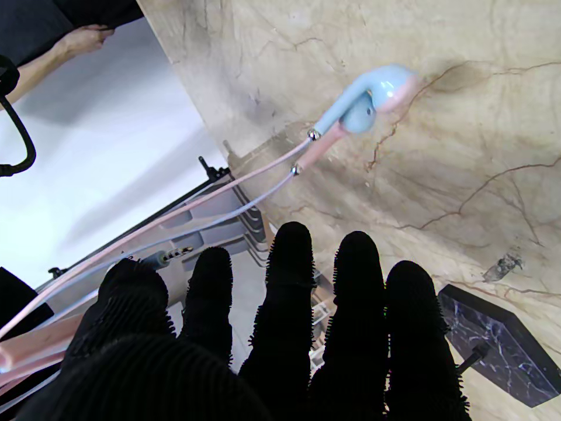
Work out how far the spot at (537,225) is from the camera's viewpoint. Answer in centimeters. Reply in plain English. Looks like 15.4 centimeters.
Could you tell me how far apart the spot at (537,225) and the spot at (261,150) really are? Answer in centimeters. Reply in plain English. They're about 39.1 centimeters apart.
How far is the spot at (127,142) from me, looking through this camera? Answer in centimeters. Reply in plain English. Somewhere near 142.4 centimeters.
